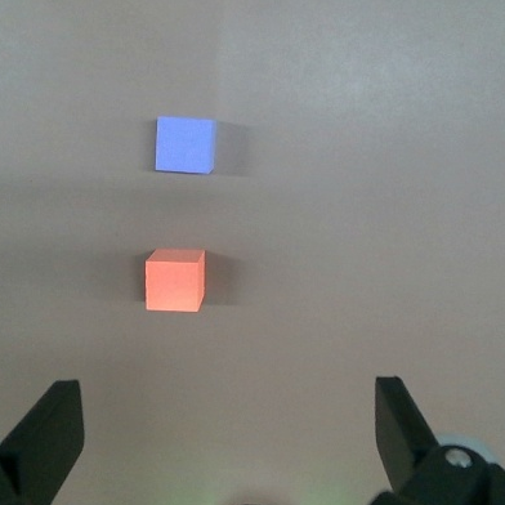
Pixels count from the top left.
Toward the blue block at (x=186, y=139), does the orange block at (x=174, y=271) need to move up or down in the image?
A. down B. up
B
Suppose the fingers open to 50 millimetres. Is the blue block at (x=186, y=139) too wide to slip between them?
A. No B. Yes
B
